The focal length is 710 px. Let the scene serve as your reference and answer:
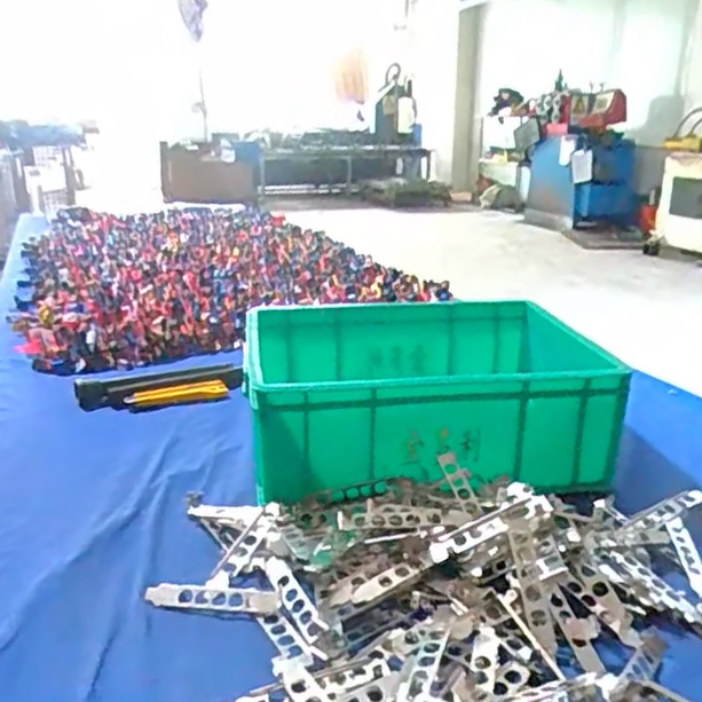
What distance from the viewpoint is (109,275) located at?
174.7cm

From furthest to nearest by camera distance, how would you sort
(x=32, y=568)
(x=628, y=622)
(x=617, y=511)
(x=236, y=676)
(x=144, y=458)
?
(x=144, y=458), (x=617, y=511), (x=32, y=568), (x=628, y=622), (x=236, y=676)

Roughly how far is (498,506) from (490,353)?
413 millimetres

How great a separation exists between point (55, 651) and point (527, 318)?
74.1cm

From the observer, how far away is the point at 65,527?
732mm

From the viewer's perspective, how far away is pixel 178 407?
104.6cm

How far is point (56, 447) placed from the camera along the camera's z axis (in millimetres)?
917

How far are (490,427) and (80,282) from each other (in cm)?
122.7

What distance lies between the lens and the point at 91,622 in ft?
1.93

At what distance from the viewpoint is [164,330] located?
1.31 metres

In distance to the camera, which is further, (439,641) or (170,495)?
(170,495)

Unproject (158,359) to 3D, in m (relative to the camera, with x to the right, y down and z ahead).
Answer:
(-0.334, 0.014, 1.237)

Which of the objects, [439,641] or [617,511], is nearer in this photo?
[439,641]

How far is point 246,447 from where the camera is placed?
0.91 meters

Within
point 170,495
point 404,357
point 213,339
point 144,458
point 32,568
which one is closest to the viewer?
point 32,568

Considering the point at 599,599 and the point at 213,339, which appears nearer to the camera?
the point at 599,599

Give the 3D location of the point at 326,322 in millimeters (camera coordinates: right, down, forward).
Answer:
(-34, -40, 999)

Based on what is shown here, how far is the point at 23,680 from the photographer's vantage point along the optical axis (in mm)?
526

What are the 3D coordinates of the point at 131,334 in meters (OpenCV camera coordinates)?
(-0.392, -0.028, 1.272)

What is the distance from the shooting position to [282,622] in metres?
0.58

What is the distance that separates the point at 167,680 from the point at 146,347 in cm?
80.2

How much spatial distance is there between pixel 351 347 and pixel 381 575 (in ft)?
1.47

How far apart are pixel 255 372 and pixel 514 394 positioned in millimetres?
284
